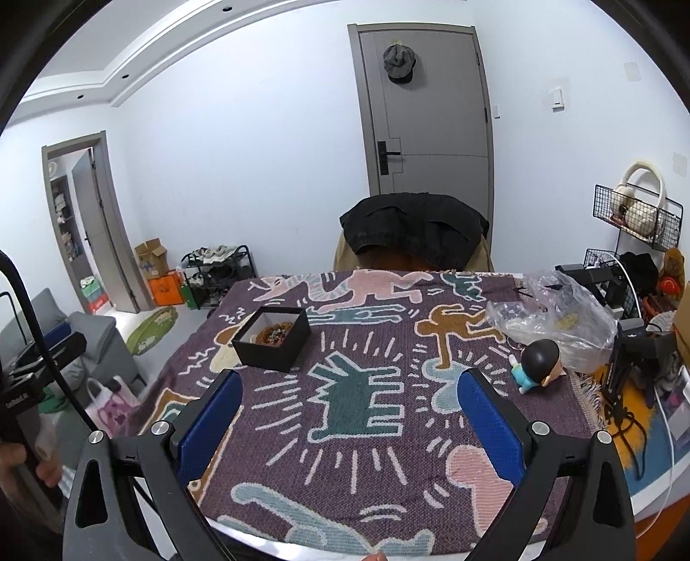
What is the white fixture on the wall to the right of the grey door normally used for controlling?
Lighting
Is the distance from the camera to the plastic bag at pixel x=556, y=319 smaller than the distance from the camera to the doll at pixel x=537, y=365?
nope
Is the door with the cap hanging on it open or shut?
Shut
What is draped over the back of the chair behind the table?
A black jacket
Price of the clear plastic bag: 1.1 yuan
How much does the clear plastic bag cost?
1.1 yuan
